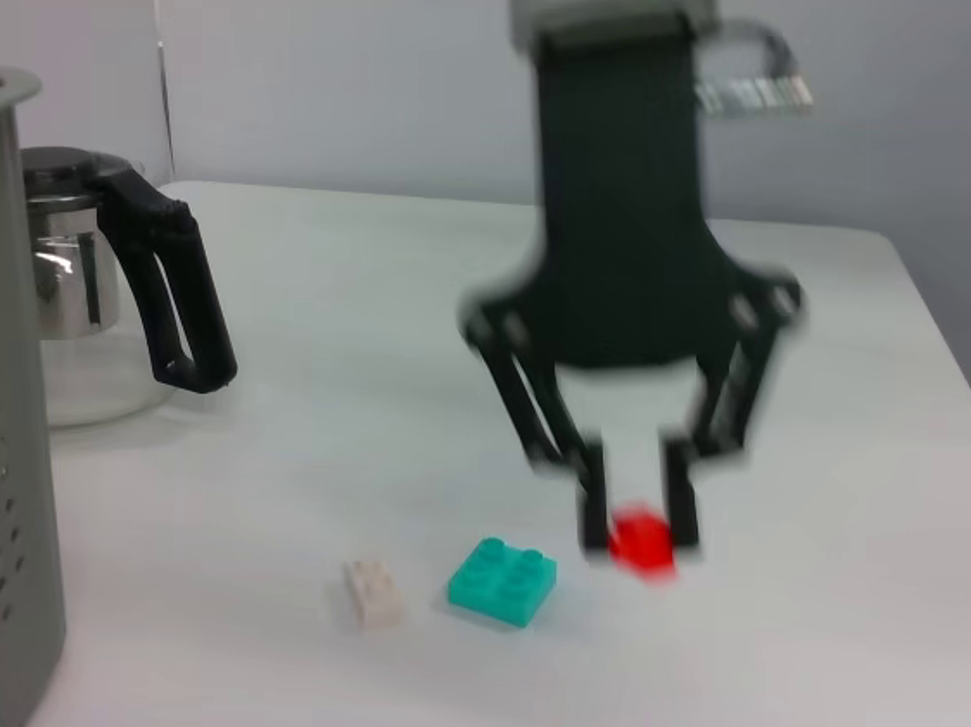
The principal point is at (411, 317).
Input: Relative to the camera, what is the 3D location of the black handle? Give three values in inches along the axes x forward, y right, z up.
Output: 18.1, -4.5, 1.6
